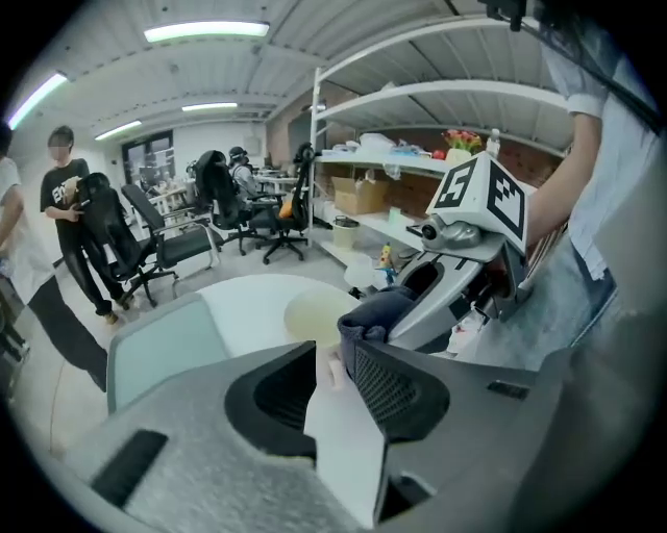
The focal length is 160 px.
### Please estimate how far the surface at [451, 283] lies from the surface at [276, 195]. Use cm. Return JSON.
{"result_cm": 193.0}

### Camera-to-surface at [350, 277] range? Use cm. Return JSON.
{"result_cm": 112.4}

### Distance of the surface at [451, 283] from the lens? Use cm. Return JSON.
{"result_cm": 10.1}

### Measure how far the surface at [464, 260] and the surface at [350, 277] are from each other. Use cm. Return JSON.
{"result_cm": 102.5}

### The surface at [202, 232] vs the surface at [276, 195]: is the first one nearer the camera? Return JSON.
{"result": true}

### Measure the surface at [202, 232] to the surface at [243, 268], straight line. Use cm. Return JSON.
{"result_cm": 53.8}

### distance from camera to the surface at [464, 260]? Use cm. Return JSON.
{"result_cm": 10.4}

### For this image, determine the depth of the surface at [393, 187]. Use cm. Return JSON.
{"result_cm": 144.3}

